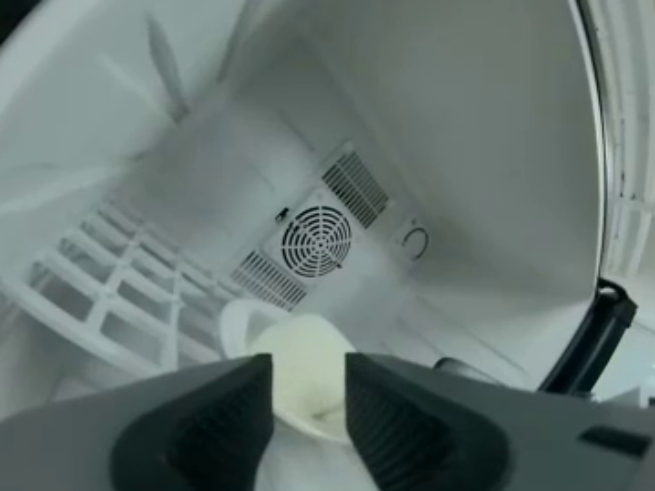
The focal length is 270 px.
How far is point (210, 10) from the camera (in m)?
0.060
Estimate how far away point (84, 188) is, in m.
0.093
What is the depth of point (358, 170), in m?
0.294
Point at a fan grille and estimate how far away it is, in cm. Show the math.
Position in the image: (320, 245)
Edges: (289, 269), (343, 215)
Size in the image = √((343 − 289)² + (269 − 215)²) = 76 px
Real size ≈ 8.1 cm
Depth = focal length × real size / size in the image = 270 × 8.1 / 76 = 28.8 cm
